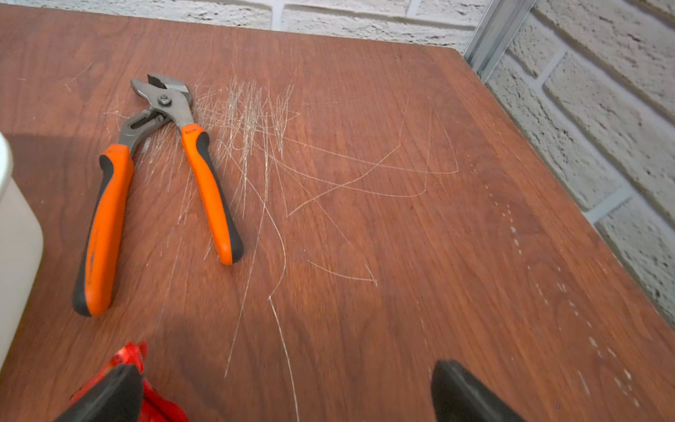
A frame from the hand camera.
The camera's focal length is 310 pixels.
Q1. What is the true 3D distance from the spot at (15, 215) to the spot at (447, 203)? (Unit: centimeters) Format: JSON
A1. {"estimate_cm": 26.2}

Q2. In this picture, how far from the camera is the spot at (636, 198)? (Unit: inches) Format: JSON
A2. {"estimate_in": 12.1}

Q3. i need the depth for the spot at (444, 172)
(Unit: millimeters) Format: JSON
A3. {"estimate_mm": 270}

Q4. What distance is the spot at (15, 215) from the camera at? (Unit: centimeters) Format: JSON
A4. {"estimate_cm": 12.0}

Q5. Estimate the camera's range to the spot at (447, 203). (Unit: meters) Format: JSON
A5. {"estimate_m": 0.250}

